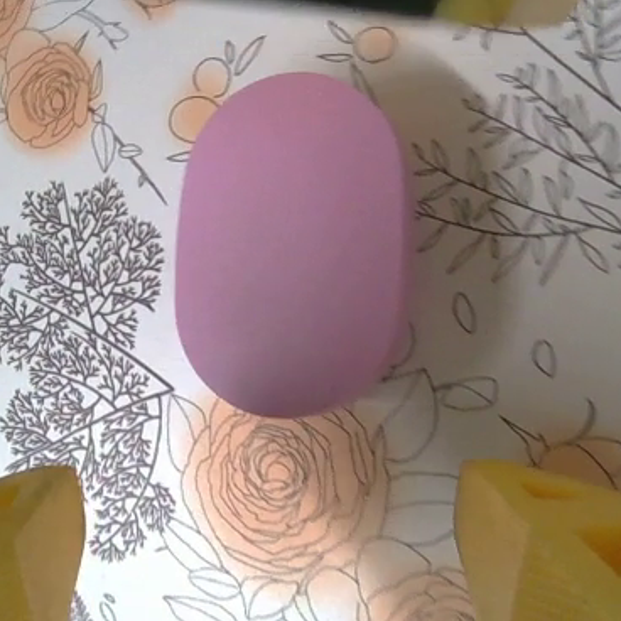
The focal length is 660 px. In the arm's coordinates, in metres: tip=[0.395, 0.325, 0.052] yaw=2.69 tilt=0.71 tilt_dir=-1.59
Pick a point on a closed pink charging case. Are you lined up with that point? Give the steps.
Closed pink charging case: pixel (291, 262)
Where the gripper would land if lowered straight down: (332, 460)
Gap right in the image ~ 0.000 m
Gap up in the image ~ 0.034 m
Image right, in the arm's axes = (cos(yaw), sin(yaw)) = (cos(2.69), sin(2.69)) = (-0.900, 0.436)
Image up, in the arm's axes = (-sin(yaw), cos(yaw)) = (-0.436, -0.900)
Move = gap right * image right + gap up * image up = 0.000 * (-0.900, 0.436) + 0.034 * (-0.436, -0.900) = (-0.015, -0.031) m
Target = tip + move = (0.395, 0.325) + (-0.015, -0.031) = (0.380, 0.294) m
Distance to move = sqrt((-0.015)**2 + (-0.031)**2) = 0.034 m
Lined up (within 0.02 m)? 0.034 >= 0.02, so no
